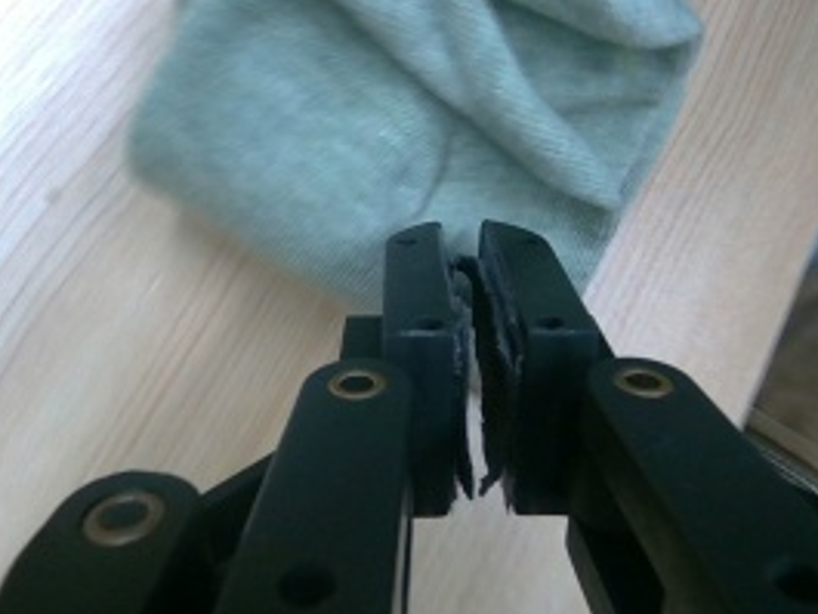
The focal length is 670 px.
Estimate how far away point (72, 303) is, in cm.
12.0
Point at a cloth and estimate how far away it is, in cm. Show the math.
Position in the image: (424, 69)
Edges: (140, 112), (674, 112)
Span in pixels = 674 - 140 = 534 px
True span ~ 9.3 cm
Depth = focal length * true span / span in pixels = 670 * 9.3 / 534 = 11.7 cm
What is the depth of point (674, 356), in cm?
14.9
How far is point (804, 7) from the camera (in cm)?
16.6
